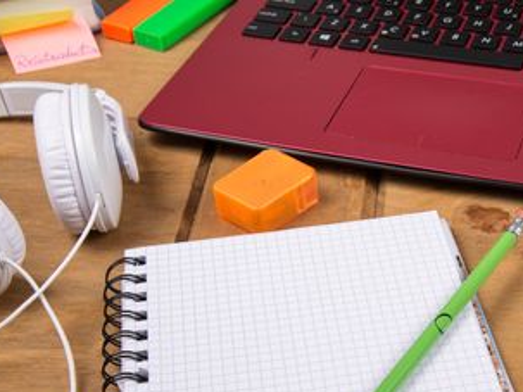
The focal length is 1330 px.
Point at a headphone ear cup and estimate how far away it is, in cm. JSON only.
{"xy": [59, 159], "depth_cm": 68.3}
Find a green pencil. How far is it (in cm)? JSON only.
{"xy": [418, 349], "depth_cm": 63.6}
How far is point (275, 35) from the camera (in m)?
0.835
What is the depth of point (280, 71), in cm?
80.8
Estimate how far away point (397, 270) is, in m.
0.692
